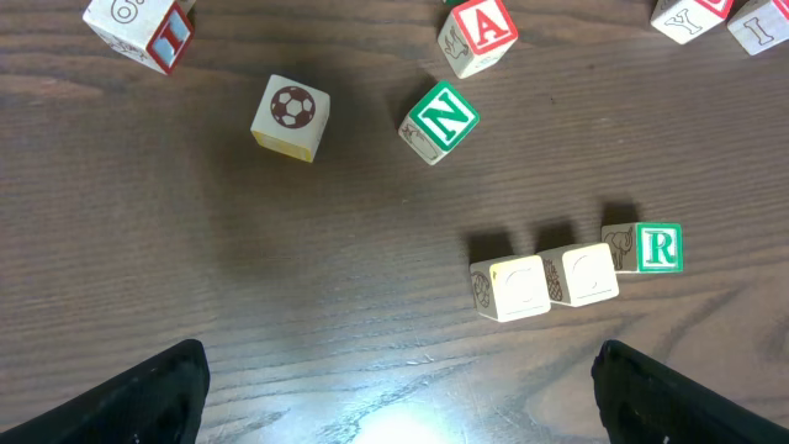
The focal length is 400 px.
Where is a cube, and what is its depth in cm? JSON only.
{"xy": [441, 117], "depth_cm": 20.7}
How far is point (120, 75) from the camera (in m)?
0.210
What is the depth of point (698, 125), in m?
0.271
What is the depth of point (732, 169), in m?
0.273
